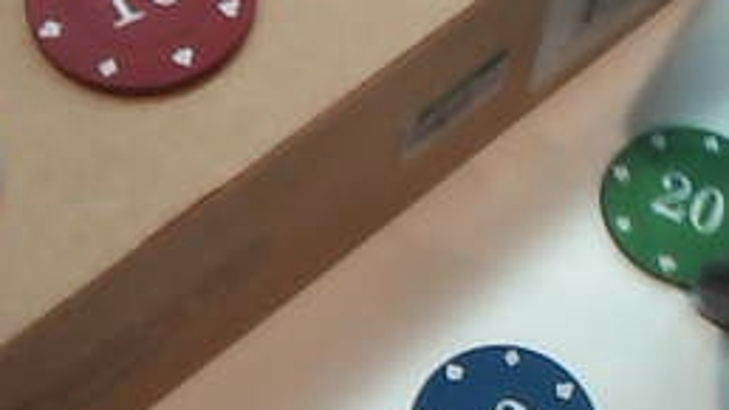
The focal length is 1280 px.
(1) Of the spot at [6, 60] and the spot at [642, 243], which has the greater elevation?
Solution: It's the spot at [6, 60].
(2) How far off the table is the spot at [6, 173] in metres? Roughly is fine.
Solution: It's 0.07 meters up.
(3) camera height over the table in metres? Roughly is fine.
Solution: The camera is at 0.25 meters.
